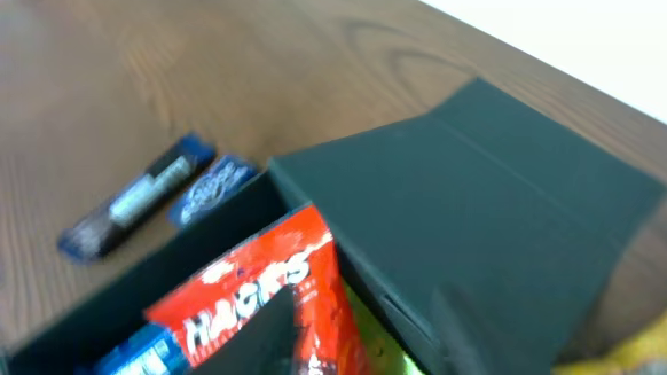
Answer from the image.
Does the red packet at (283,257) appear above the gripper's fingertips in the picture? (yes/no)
Yes.
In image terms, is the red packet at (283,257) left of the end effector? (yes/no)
yes
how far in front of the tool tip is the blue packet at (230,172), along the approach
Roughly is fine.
About 23 centimeters, forward only.
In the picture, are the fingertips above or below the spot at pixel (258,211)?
In the picture, the fingertips are below the spot at pixel (258,211).
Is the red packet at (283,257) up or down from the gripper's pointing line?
Move down.
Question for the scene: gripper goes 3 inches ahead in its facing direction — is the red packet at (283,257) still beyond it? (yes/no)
yes
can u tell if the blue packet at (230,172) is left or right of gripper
Left!
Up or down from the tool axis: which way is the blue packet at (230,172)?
The gripper should go down.
